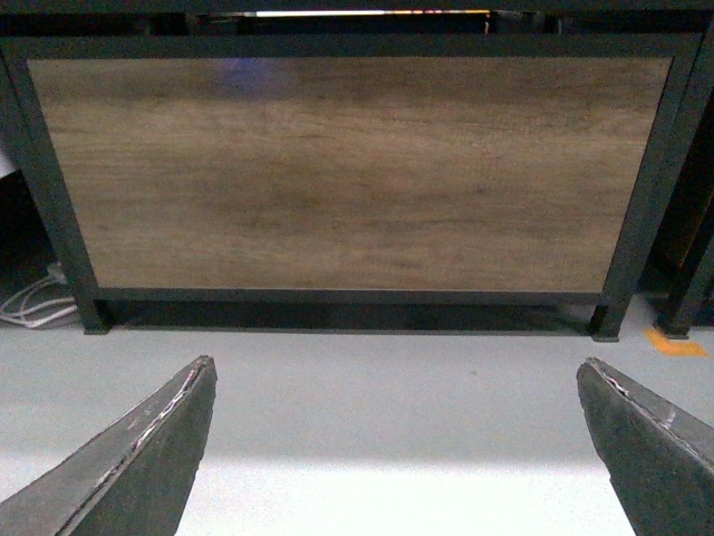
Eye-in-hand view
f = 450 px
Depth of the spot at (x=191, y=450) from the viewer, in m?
The spot at (x=191, y=450) sits about 0.088 metres away.
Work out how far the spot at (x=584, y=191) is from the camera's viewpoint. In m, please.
About 0.768 metres from the camera.
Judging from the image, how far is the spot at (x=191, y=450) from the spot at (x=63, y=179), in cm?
I'd say 85.9 centimetres.
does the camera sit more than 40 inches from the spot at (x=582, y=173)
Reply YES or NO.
NO
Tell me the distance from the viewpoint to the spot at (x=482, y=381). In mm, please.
About 804 millimetres.
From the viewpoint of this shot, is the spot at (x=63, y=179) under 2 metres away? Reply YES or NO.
YES
